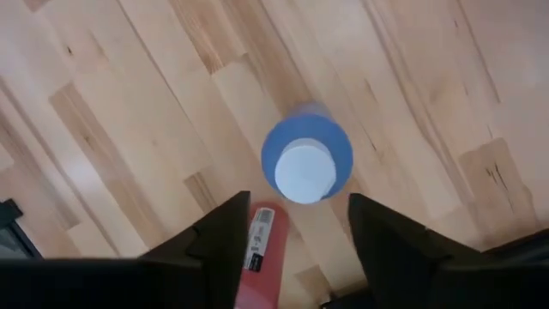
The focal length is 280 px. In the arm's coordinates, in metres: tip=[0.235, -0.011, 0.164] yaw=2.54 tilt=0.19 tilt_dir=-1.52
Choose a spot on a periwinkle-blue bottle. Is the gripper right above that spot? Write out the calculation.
Periwinkle-blue bottle: at (306, 160)
Where the gripper would land: (304, 187)
Error right in the picture ≈ 0.001 m
Error up in the picture ≈ 0.013 m
Picture right, in the arm's axes = (cos(yaw), sin(yaw)) = (cos(2.54), sin(2.54)) = (-0.824, 0.566)
Picture up, in the arm's axes = (-sin(yaw), cos(yaw)) = (-0.566, -0.824)
Move = error right × picture right + error up × picture up = 0.001 × (-0.824, 0.566) + 0.013 × (-0.566, -0.824) = (-0.008, -0.010) m
New position = tip + move = (0.235, -0.011) + (-0.008, -0.010) = (0.227, -0.021) m
Length of the move = √((-0.008)² + (-0.010)²) = 0.013 m
Lined up (within 0.02 m)? 0.013 < 0.02, so yes
